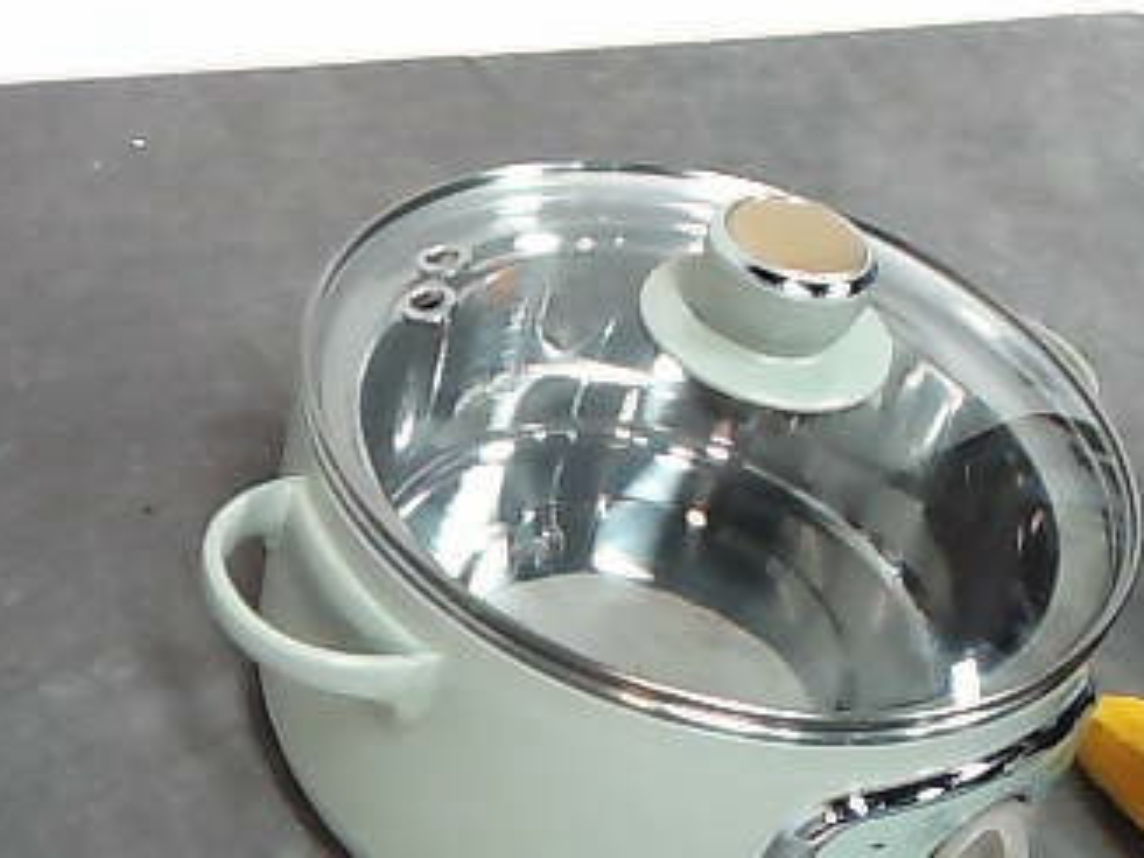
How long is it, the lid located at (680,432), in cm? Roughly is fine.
Approximately 23 cm.
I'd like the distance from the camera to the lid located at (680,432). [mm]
I'd say 532 mm.
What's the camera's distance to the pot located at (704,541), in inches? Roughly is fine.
Maybe 22 in.
